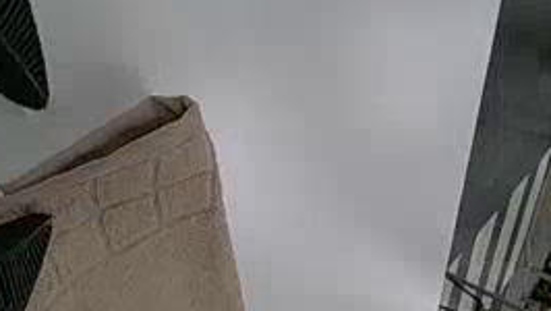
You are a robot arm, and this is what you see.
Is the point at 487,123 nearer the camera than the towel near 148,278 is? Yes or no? no
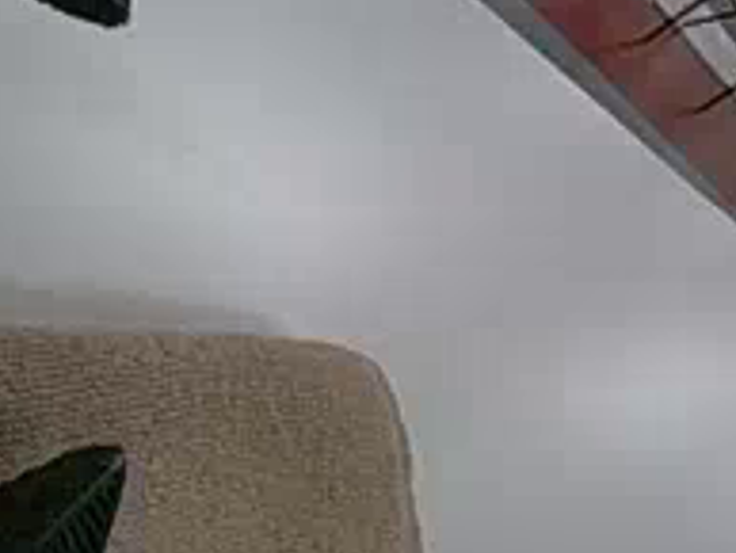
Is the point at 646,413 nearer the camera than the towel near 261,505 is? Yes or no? no
